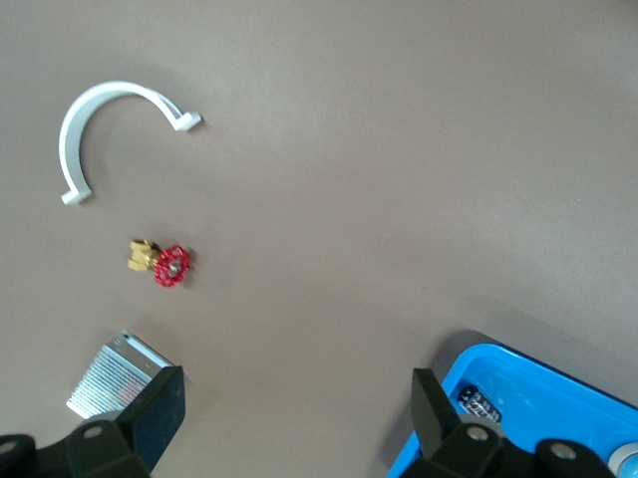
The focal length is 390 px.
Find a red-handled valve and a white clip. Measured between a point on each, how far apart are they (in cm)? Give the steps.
Red-handled valve: pixel (164, 265), depth ≈ 44.8 cm
White clip: pixel (77, 125), depth ≈ 46.5 cm
Gap in the image plane ≈ 20.3 cm
Depth gap = 46.5 - 44.8 = 1.7 cm
Straight-line distance = √(gap in the image plane² + depth gap²) = √(20.3² + 1.7²) = 20.4 cm
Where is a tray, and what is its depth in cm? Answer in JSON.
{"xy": [557, 397], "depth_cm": 46.4}
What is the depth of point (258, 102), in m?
0.448
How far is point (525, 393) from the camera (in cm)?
46.8
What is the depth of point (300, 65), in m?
0.436
